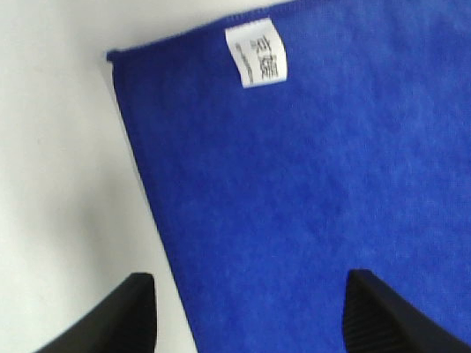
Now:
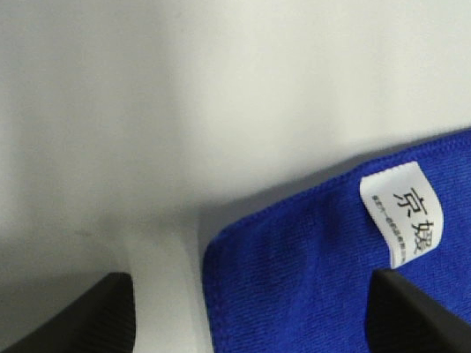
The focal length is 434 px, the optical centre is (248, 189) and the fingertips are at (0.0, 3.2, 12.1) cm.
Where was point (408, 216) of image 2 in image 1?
[257, 52]
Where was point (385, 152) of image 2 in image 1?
[243, 9]
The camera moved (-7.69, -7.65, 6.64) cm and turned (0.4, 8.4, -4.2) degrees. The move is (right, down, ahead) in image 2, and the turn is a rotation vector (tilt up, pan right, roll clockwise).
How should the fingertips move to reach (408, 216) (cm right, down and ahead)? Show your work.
Same point in image 1: (257, 52)
Lens distortion: small
Without the rotation = (257, 52) rotated by (-0.4, -8.4, 4.2) degrees = (203, 53)
Shift in x = 203 − 408 = -205 px
Pixels from centre = 203 − 248 = -45 px
Depth = (focal length × move right − pixels from centre × move ahead) / shift = (434 × (-7.69) − (-45) × 6.64) / (-205) = (-3337.46 − (-298.8)) / (-205) = -3038.66 / (-205) = 14.8 cm
Right of the camera = (x − centre x) × depth / focal length = (408 − 248) × 14.8 / 434 = 5.5 cm
Down from the camera = (y − centre y) × depth / focal length = (216 − 189) × 14.8 / 434 = 0.9 cm
From the fingertips = (right, down, depth) − fingertips = (5.5, 0.9, 14.8) − (0.0, 3.2, 12.1) = (5.5, -2.3, 2.7) cm
Would closing now pinch that exact spot? no
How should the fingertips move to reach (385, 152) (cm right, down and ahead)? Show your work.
Same point in image 1: (243, 9)
Lens distortion: small
Without the rotation = (243, 9) rotated by (-0.4, -8.4, 4.2) degrees = (192, 8)
Shift in x = 192 − 385 = -193 px
Pixels from centre = 192 − 248 = -56 px
Depth = (focal length × move right − pixels from centre × move ahead) / shift = (434 × (-7.69) − (-56) × 6.64) / (-193) = (-3337.46 − (-371.84)) / (-193) = -2965.62 / (-193) = 15.4 cm
Right of the camera = (x − centre x) × depth / focal length = (385 − 248) × 15.4 / 434 = 4.9 cm
Down from the camera = (y − centre y) × depth / focal length = (152 − 189) × 15.4 / 434 = -1.3 cm
From the fingertips = (right, down, depth) − fingertips = (4.9, -1.3, 15.4) − (0.0, 3.2, 12.1) = (4.9, -4.5, 3.3) cm
Would closing now pinch that exact spot? no
